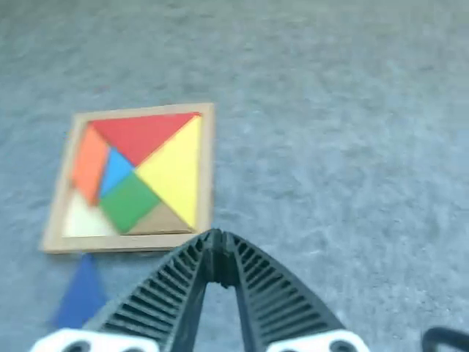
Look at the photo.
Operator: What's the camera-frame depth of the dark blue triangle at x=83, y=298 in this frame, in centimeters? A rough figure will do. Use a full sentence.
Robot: From where the picture was taken, the dark blue triangle at x=83, y=298 is about 21 cm away.
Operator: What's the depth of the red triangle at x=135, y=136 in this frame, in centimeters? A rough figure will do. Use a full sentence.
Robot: From where the picture was taken, the red triangle at x=135, y=136 is about 26 cm away.
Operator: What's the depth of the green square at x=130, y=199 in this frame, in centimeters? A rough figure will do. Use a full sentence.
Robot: From where the picture was taken, the green square at x=130, y=199 is about 24 cm away.
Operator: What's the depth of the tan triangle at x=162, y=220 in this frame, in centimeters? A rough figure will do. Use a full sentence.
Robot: From where the picture was taken, the tan triangle at x=162, y=220 is about 23 cm away.
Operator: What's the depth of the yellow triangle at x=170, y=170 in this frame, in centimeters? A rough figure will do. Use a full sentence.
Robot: From where the picture was taken, the yellow triangle at x=170, y=170 is about 25 cm away.
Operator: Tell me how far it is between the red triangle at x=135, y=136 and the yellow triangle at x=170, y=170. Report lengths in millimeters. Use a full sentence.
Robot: The red triangle at x=135, y=136 and the yellow triangle at x=170, y=170 sit about 46 mm from each other.
